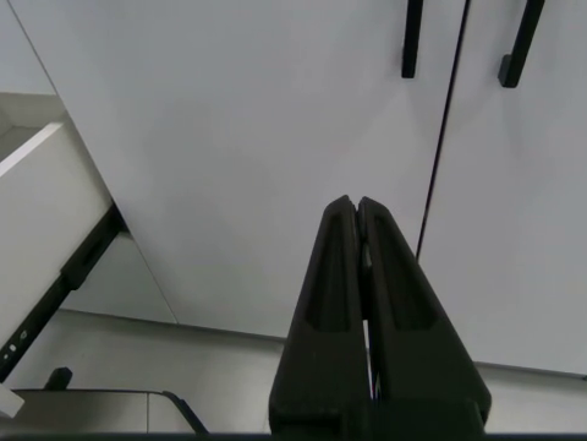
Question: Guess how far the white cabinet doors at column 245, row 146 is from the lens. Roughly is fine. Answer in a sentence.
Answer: In this image, the depth of the white cabinet doors at column 245, row 146 is roughly 42 centimeters.

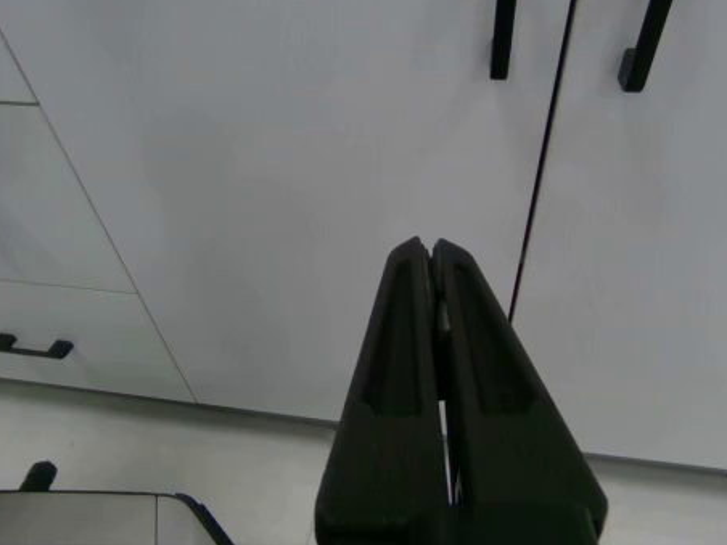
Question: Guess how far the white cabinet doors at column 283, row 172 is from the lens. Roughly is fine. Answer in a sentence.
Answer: In this image, the depth of the white cabinet doors at column 283, row 172 is roughly 42 centimeters.

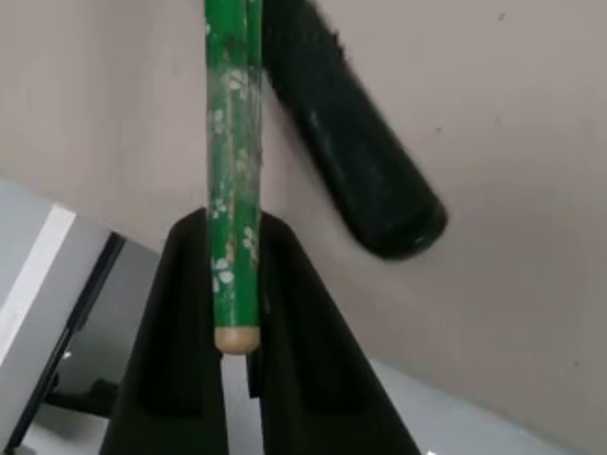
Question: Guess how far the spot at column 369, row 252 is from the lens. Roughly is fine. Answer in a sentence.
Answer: In this image, the depth of the spot at column 369, row 252 is roughly 14 centimeters.

